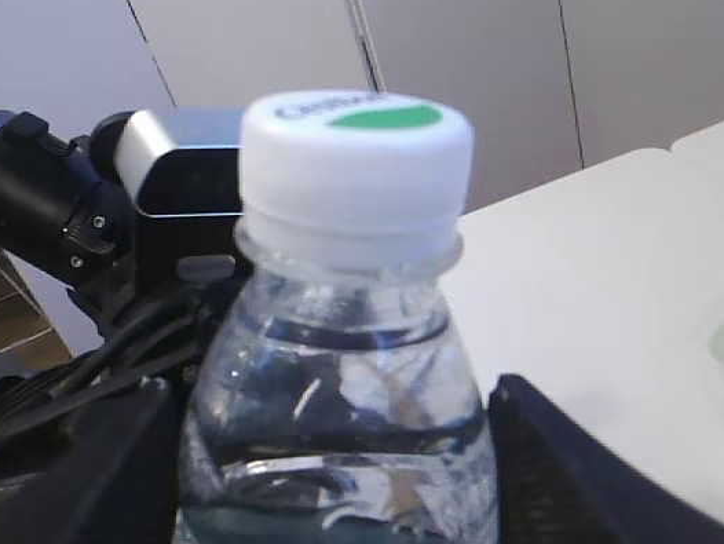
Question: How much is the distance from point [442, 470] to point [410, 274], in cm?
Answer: about 3.0 cm

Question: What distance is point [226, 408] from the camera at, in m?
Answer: about 0.107 m

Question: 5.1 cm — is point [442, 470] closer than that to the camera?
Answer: no

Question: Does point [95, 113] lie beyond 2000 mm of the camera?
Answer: no

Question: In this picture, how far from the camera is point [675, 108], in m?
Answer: about 1.437 m

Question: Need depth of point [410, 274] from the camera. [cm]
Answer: about 10.2 cm

